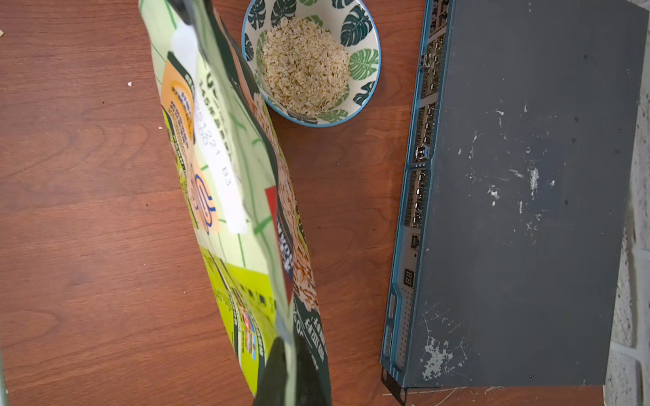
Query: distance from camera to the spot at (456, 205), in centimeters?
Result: Around 30.3 cm
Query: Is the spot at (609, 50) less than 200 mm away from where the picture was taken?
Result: No
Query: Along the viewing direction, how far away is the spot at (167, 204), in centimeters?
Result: Around 24.3 cm
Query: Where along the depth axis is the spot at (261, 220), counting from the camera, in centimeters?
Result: Around 7.6 cm
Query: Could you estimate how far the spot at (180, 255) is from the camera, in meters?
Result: Around 0.248 m
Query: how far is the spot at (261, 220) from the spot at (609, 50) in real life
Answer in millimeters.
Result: Around 507 mm
